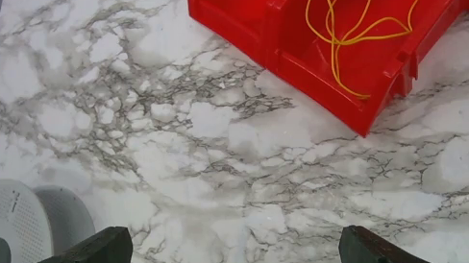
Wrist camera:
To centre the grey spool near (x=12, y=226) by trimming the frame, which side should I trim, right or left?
right
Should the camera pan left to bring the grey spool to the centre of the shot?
yes
